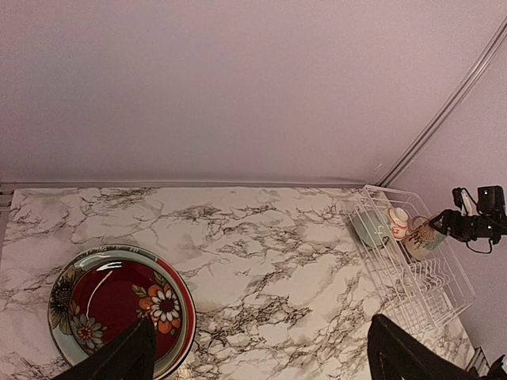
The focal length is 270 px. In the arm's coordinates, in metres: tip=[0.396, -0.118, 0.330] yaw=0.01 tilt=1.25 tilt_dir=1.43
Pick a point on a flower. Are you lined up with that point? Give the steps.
Flower: pixel (161, 304)
Spot straight below the gripper: below the image
Gap right in the image ≈ -0.031 m
Gap up in the image ≈ 0.106 m
Image right, in the arm's axes = (cos(yaw), sin(yaw)) = (cos(0.01), sin(0.01)) = (1.000, 0.010)
Image up, in the arm's axes = (-sin(yaw), cos(yaw)) = (-0.010, 1.000)
Move = gap right × image right + gap up × image up = -0.031 × (1.000, 0.010) + 0.106 × (-0.010, 1.000) = (-0.032, 0.106) m
Target = tip + move = (0.396, -0.118) + (-0.032, 0.106) = (0.364, -0.012) m
Distance to move = √((-0.032)² + 0.106²) = 0.111 m
Lined up (within 0.02 m)? 0.111 ≥ 0.02, so no
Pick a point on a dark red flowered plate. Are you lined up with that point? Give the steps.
Dark red flowered plate: pixel (113, 285)
Spot straight below the gripper: below the image
Gap right in the image ≈ -0.104 m
Gap up in the image ≈ 0.115 m
Image right, in the arm's axes = (cos(yaw), sin(yaw)) = (cos(0.01), sin(0.01)) = (1.000, 0.010)
Image up, in the arm's axes = (-sin(yaw), cos(yaw)) = (-0.010, 1.000)
Move = gap right × image right + gap up × image up = -0.104 × (1.000, 0.010) + 0.115 × (-0.010, 1.000) = (-0.105, 0.114) m
Target = tip + move = (0.396, -0.118) + (-0.105, 0.114) = (0.291, -0.004) m
Distance to move = √((-0.105)² + 0.114²) = 0.155 m
Lined up (within 0.02 m)? 0.155 ≥ 0.02, so no
